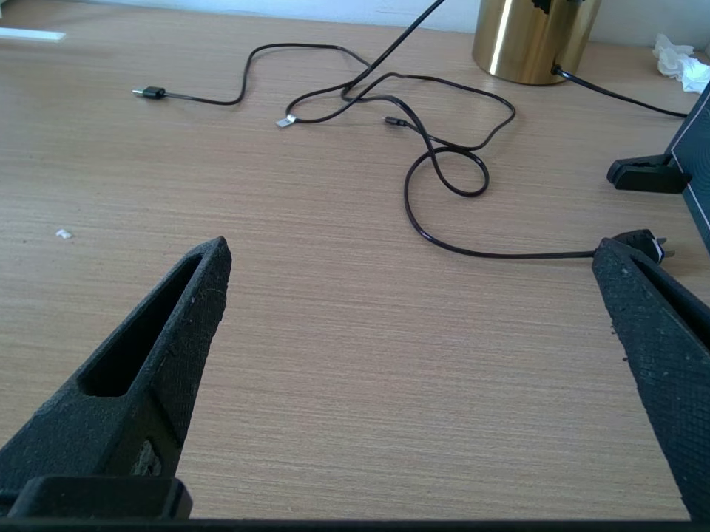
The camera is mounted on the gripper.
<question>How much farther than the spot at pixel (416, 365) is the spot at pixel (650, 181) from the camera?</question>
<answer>9.7 cm</answer>
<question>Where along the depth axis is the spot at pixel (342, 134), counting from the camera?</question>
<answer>44.3 cm</answer>
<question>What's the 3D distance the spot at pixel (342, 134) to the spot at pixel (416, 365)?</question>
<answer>24.1 cm</answer>
